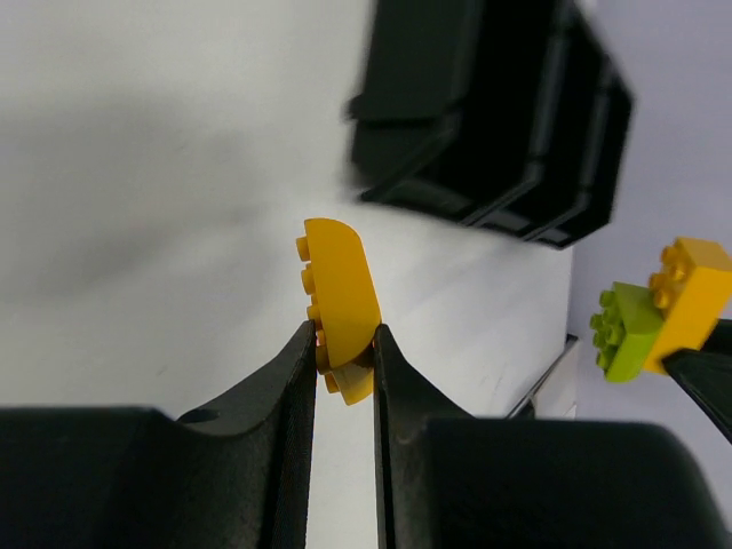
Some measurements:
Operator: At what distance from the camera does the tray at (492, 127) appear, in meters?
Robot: Close to 0.333 meters.
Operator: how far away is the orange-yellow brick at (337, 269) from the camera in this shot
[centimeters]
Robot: Depth: 14.6 centimeters.
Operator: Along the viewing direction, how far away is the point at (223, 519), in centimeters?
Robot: Depth: 3.7 centimeters.
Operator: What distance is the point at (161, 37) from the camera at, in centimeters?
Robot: The point at (161, 37) sits about 19.1 centimeters away.
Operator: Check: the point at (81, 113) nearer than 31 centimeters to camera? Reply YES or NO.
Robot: YES.
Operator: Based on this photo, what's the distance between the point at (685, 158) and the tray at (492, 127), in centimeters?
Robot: approx 39.3 centimeters
